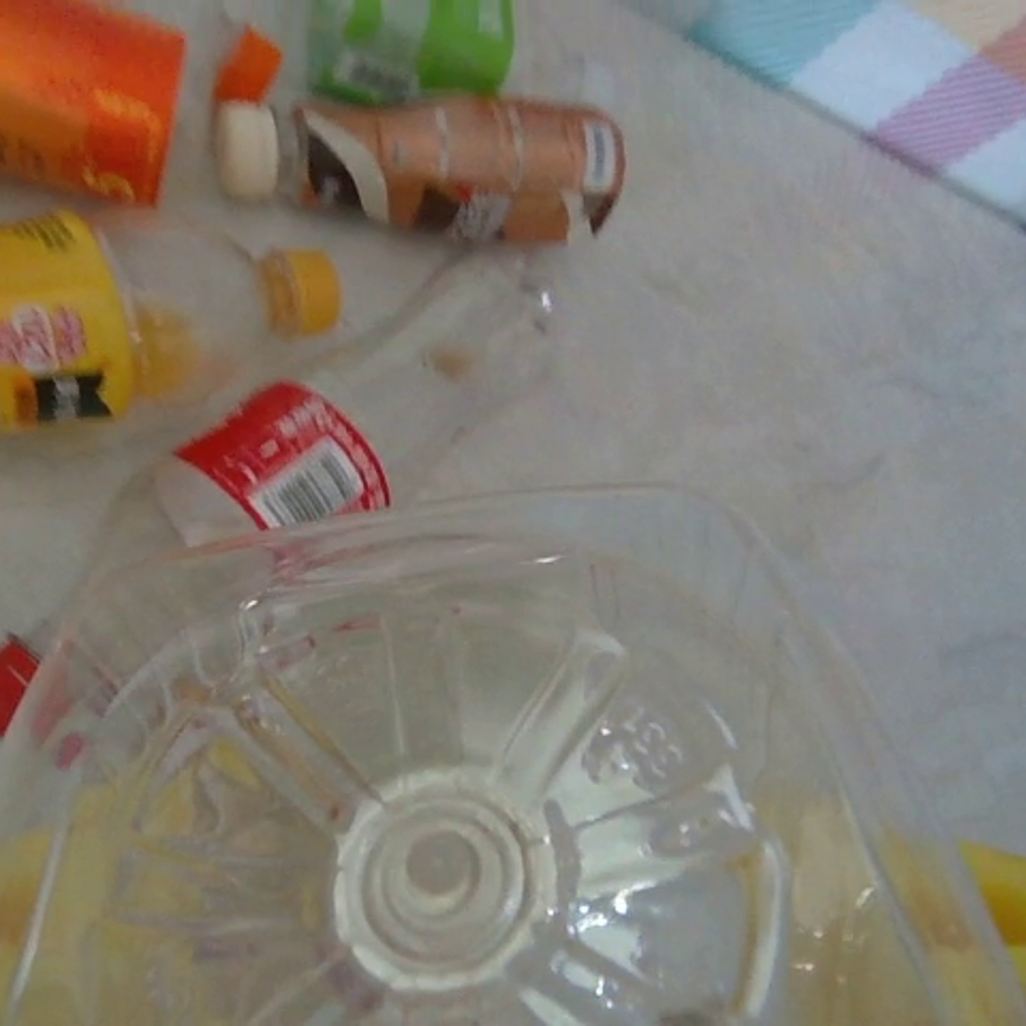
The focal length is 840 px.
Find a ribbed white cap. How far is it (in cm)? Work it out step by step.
Pixel: (249, 129)
Edges: (247, 103), (247, 197)
Size in pixels = 197 - 103 = 94 px
Actual size ≈ 3.3 cm
Distance = focal length · actual size / size in pixels = 840 · 3.3 / 94 = 29.5 cm
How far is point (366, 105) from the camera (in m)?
0.35
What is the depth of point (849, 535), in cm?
47.3
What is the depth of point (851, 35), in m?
0.52
